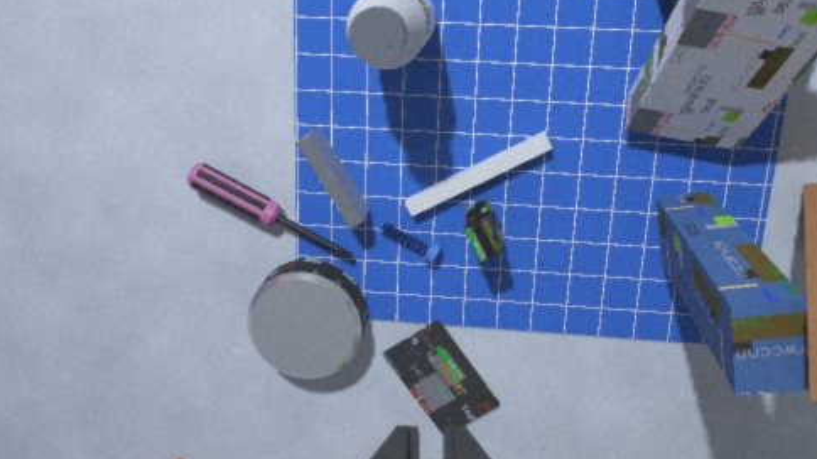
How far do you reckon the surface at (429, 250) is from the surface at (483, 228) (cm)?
6 centimetres
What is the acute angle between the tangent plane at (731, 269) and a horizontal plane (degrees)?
90 deg
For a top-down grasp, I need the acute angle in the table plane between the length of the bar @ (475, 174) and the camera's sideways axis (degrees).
29 deg
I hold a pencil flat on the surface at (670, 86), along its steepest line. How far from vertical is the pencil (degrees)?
42 deg
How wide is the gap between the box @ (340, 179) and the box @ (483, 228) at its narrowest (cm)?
7 centimetres
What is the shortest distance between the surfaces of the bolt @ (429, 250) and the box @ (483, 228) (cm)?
3 centimetres
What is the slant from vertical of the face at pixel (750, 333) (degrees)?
90 deg
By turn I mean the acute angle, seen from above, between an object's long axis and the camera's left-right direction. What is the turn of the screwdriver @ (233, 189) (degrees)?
28 deg
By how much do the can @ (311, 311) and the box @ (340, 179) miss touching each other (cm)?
4 centimetres
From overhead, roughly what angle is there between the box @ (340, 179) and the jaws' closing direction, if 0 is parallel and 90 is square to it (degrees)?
59 deg
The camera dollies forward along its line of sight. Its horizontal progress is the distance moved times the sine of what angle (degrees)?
20 deg
